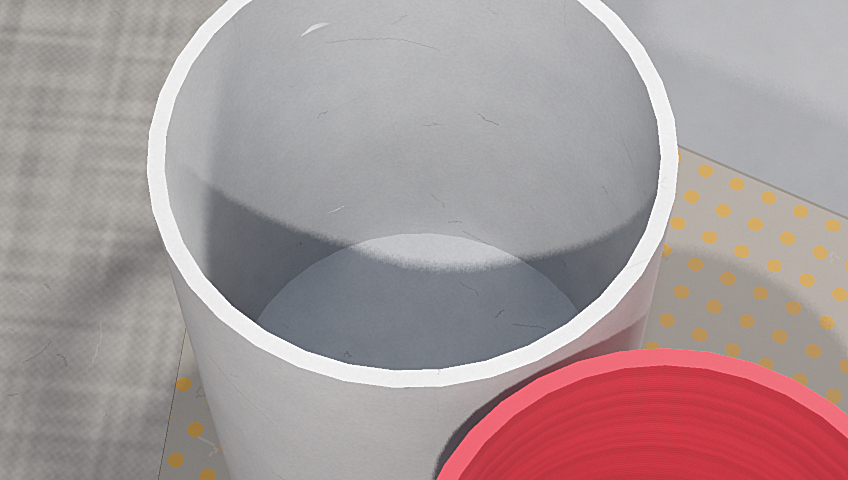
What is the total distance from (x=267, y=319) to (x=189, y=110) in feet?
0.324

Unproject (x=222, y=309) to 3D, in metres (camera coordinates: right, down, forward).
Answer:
(-0.033, 0.011, 0.291)

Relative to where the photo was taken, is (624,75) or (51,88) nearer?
(624,75)

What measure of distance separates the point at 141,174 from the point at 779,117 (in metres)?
0.912

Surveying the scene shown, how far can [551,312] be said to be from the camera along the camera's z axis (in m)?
0.410

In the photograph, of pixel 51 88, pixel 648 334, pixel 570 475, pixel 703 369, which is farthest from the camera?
pixel 51 88

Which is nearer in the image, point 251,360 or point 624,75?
point 251,360

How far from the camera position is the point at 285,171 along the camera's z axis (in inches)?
14.78

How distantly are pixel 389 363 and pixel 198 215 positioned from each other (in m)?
0.078

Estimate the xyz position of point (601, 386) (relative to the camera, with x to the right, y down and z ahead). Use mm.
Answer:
(29, 24, 287)

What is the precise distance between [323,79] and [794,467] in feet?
0.407

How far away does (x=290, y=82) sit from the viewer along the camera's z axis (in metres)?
0.351

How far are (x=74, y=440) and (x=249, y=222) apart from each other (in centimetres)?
6.8

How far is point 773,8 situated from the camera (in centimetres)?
132.9

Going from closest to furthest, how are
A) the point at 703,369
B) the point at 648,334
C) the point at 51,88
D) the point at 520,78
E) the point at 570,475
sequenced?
the point at 703,369, the point at 570,475, the point at 520,78, the point at 648,334, the point at 51,88

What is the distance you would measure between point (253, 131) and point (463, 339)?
0.268 feet

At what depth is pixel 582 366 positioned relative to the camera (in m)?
0.284

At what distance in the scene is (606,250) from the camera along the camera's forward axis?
0.372 meters

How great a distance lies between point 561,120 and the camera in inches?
14.03

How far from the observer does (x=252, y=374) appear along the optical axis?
0.301 metres

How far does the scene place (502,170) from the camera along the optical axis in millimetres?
387

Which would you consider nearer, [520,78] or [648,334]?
[520,78]

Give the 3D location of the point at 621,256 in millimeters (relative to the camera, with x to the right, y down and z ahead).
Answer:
(40, 3, 360)
